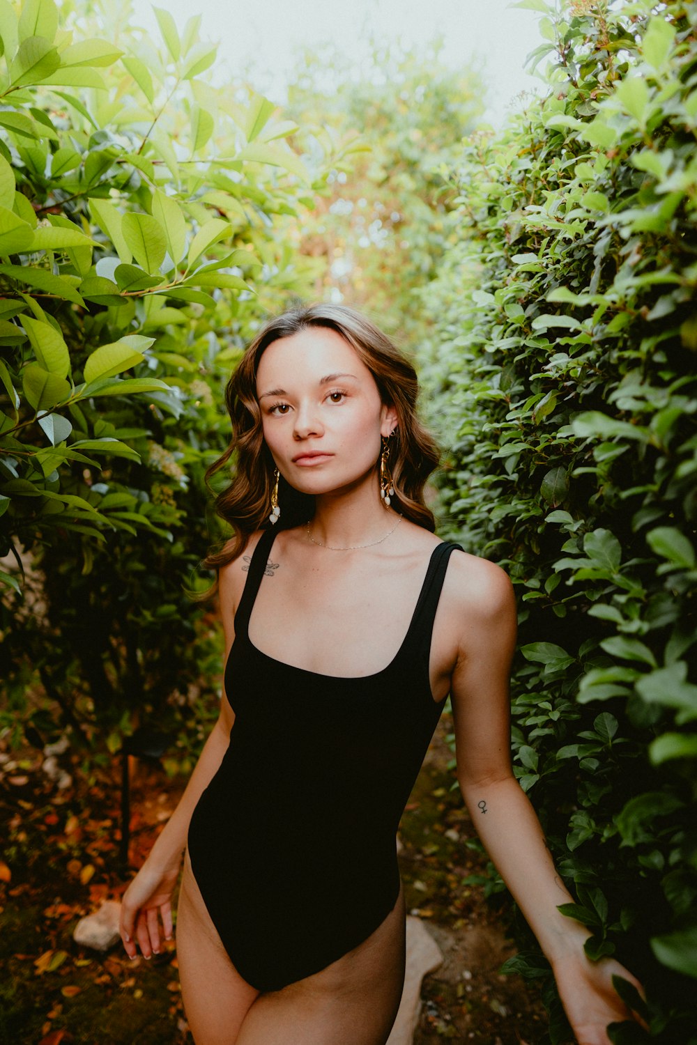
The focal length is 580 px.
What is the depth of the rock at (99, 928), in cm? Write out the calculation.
Endpoints: (104, 901), (104, 950)
Physical size ≈ 23.3 cm
Size in the image = 950 - 901 = 49 px
Distance = focal length * physical size / size in the image = 580 * 23.3 / 49 = 275.8 cm
